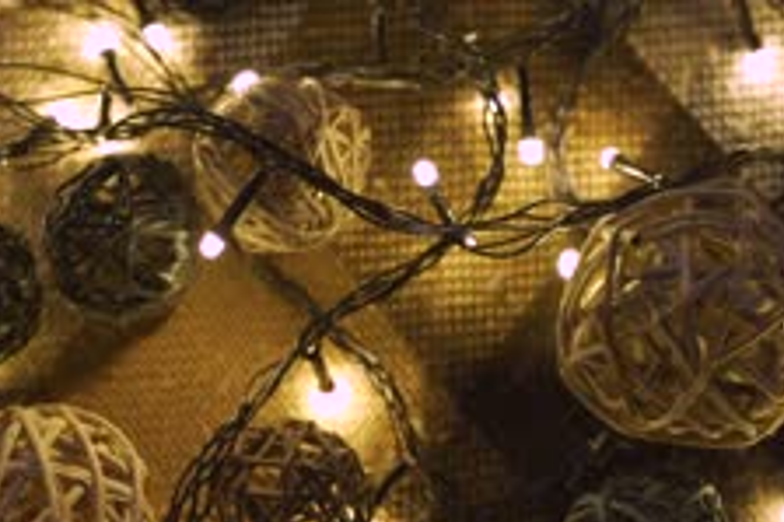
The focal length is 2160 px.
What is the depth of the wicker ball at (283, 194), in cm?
65.0
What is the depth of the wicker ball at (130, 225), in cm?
65.2
